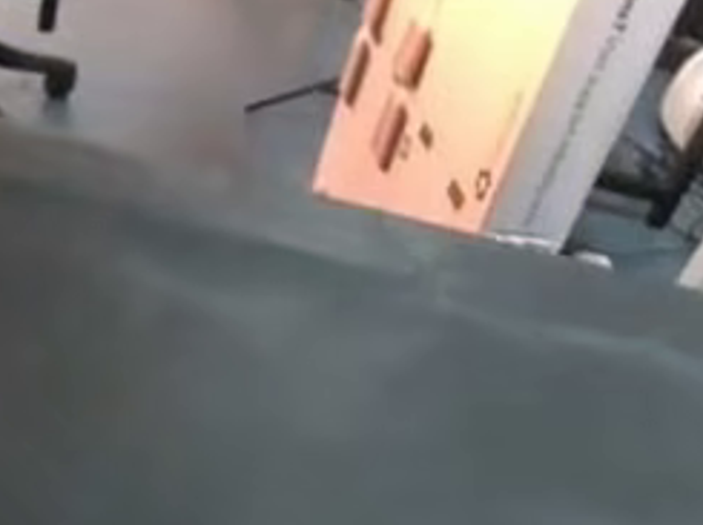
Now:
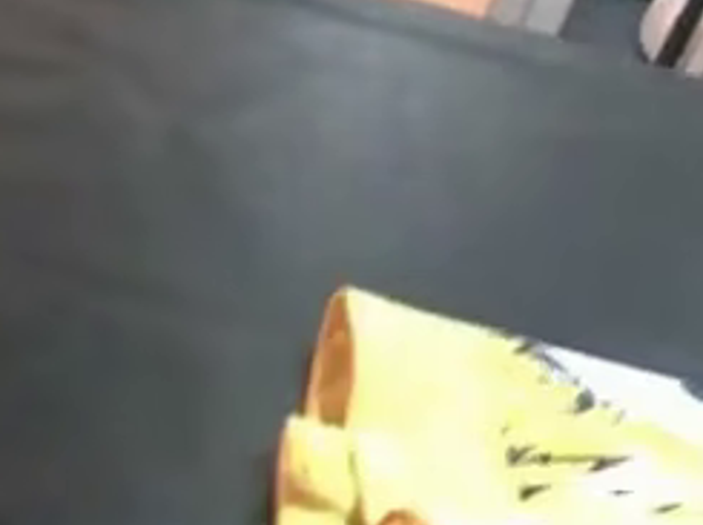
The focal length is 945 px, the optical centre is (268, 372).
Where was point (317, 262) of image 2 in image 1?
out of view
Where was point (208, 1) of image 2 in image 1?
[117, 301]
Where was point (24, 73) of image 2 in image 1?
out of view
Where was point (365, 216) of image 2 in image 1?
out of view
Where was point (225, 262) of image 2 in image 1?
out of view
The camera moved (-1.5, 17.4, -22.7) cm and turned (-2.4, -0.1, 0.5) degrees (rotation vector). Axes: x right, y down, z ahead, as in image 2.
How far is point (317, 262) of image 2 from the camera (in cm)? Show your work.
Same point in image 1: out of view, so can't triangulate
Estimated depth ≈ 38.6 cm
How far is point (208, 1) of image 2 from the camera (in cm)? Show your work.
Same point in image 1: (117, 301)
Lens distortion: small
Corrected for the turn = (117, 301) rotated by (2.4, 0.1, -0.5) degrees = (117, 262)
Parallax in y = 262 − 1 = 261 px
Pixels from centre = 262 − 372 = -110 px
Depth = (focal length × move down − pixels from centre × move ahead) / parallax = (945 × 17.4 − (-110) × (-22.7)) / 261 = (16443 − 2497) / 261 = 13946 / 261 = 53.4 cm
